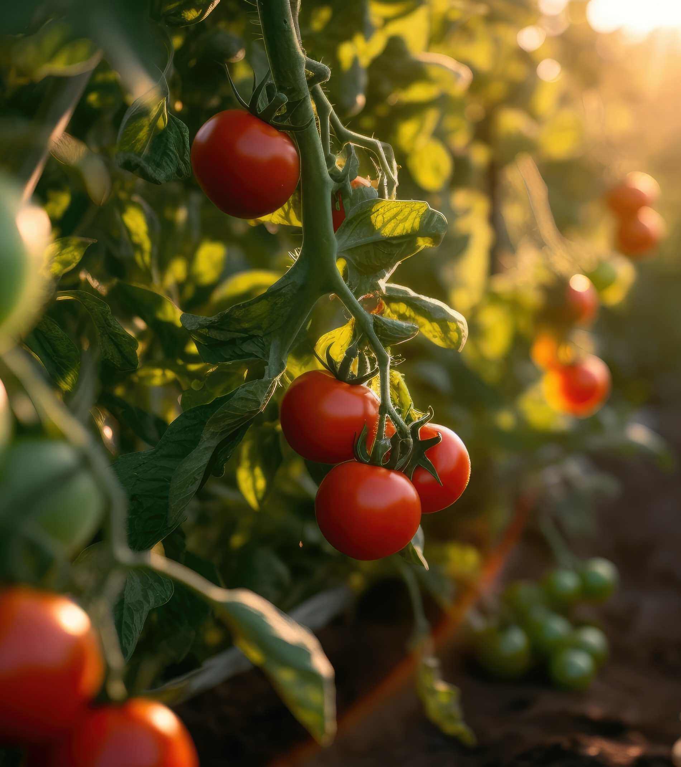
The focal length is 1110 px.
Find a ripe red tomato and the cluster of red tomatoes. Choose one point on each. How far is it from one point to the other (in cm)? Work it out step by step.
Ripe red tomato: pixel (328, 417), depth ≈ 57.4 cm
Cluster of red tomatoes: pixel (360, 485), depth ≈ 55.1 cm
Difference in the image plane ≈ 3.7 cm
Depth difference = 57.4 − 55.1 = 2.3 cm
Distance = √(difference in the image plane² + depth difference²) = √(3.7² + 2.3²) = 4.4 cm
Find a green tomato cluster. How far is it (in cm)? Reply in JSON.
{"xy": [548, 627], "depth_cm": 111.3}
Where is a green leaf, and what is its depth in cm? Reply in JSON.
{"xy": [284, 660], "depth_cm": 45.8}
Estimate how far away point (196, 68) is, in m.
0.709
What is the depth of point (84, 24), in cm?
44.5
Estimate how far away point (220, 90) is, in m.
0.733
